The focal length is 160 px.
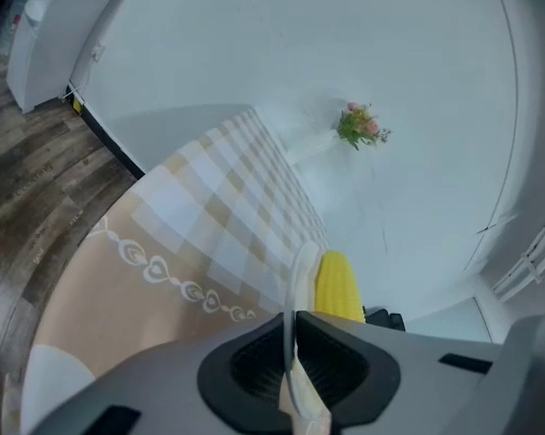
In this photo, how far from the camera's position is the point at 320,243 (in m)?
0.563

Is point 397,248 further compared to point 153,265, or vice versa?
point 397,248

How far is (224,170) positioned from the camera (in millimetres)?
221

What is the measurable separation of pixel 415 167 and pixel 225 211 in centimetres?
89.2

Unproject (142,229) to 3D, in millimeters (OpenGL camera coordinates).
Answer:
(-91, -6, -98)

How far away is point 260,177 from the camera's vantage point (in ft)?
1.060

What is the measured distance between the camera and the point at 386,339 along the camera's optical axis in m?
0.051

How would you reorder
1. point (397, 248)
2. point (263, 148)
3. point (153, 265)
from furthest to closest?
point (397, 248) → point (263, 148) → point (153, 265)

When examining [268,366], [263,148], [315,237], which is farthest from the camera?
[315,237]

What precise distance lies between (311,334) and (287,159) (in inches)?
25.01

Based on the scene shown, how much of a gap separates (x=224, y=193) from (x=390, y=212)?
935 millimetres

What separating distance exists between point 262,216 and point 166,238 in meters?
0.166

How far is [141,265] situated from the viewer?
0.287 feet

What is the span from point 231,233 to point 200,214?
4.3 cm

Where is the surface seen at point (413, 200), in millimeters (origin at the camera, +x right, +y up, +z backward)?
(777, 114, -713)

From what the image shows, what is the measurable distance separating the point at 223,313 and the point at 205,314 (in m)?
0.018

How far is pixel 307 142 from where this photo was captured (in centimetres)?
61.6

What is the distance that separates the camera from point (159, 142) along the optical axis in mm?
687

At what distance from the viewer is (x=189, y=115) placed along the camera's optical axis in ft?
2.006

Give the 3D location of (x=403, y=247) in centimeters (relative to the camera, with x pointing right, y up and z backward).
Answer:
(93.4, -20.1, -92.7)

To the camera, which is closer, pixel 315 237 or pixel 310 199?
pixel 315 237

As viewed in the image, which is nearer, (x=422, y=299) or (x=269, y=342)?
(x=269, y=342)

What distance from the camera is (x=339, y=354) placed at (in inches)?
2.24
